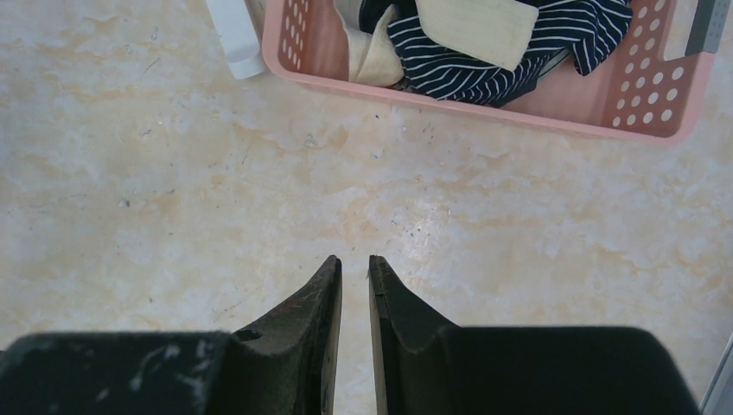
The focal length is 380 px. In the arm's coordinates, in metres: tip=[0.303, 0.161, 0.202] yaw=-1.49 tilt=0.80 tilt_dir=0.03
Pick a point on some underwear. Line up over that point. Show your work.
Underwear: pixel (484, 52)
Going straight down, the gripper lands at: (350, 217)
Error right in the image ~ 0.078 m
Error up in the image ~ 0.109 m
Image right, in the arm's axes = (cos(yaw), sin(yaw)) = (cos(-1.49), sin(-1.49)) = (0.081, -0.997)
Image up, in the arm's axes = (-sin(yaw), cos(yaw)) = (0.997, 0.081)
Move = error right * image right + error up * image up = 0.078 * (0.081, -0.997) + 0.109 * (0.997, 0.081) = (0.115, -0.069) m
New position = tip + move = (0.303, 0.161) + (0.115, -0.069) = (0.418, 0.092) m
Distance to move = sqrt(0.115**2 + (-0.069)**2) = 0.134 m
Already lined up (within 0.02 m)? 0.134 >= 0.02, so no
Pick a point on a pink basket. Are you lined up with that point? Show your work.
Pink basket: pixel (484, 112)
Going straight down, the gripper lands at: (350, 217)
Error right in the image ~ 0.088 m
Error up in the image ~ 0.078 m
Image right, in the arm's axes = (cos(yaw), sin(yaw)) = (cos(-1.49), sin(-1.49)) = (0.081, -0.997)
Image up, in the arm's axes = (-sin(yaw), cos(yaw)) = (0.997, 0.081)
Move = error right * image right + error up * image up = 0.088 * (0.081, -0.997) + 0.078 * (0.997, 0.081) = (0.085, -0.081) m
New position = tip + move = (0.303, 0.161) + (0.085, -0.081) = (0.388, 0.080) m
Distance to move = sqrt(0.085**2 + (-0.081)**2) = 0.117 m
Lined up (within 0.02 m)? 0.117 >= 0.02, so no
